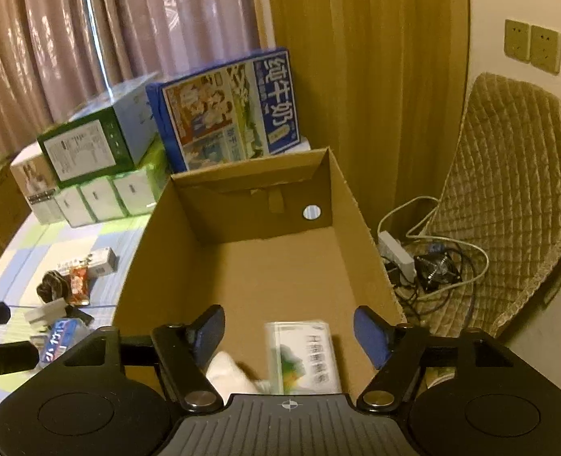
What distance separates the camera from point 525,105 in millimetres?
410

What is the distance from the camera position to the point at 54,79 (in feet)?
3.772

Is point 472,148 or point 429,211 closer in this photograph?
point 472,148

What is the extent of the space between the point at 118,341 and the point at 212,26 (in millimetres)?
1509

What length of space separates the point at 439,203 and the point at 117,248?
0.797 metres

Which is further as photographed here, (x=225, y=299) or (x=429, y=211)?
(x=429, y=211)

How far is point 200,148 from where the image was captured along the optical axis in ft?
1.721

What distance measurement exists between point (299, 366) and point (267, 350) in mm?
63

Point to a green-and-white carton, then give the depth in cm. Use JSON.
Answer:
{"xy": [304, 357], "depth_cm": 26.7}

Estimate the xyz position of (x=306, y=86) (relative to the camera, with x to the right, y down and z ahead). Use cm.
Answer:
(5.7, -32.4, 64.3)

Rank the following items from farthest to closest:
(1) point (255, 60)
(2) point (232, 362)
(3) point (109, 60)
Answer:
1. (3) point (109, 60)
2. (1) point (255, 60)
3. (2) point (232, 362)

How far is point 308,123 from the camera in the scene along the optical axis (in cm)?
70.1

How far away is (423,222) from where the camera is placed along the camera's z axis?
885mm

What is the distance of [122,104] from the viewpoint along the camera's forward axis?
0.448 meters

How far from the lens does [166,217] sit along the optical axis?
13.69 inches

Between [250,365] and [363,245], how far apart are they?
174 mm

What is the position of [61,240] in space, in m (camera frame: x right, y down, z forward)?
(-0.472, 0.023, 0.532)

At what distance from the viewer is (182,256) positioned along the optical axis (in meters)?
0.377
